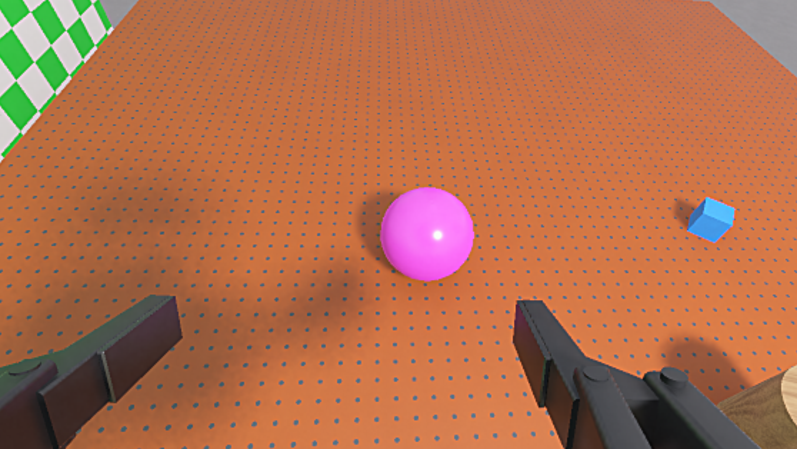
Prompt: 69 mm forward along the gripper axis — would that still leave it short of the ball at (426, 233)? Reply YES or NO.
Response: YES

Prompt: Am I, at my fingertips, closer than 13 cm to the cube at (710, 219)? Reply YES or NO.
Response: NO

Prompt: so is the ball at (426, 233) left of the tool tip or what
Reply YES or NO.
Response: NO

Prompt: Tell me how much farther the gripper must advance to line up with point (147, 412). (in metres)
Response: About 0.064 m along the axis.

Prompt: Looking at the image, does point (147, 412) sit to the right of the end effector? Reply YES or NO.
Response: NO

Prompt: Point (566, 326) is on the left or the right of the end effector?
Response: Right, that's it.

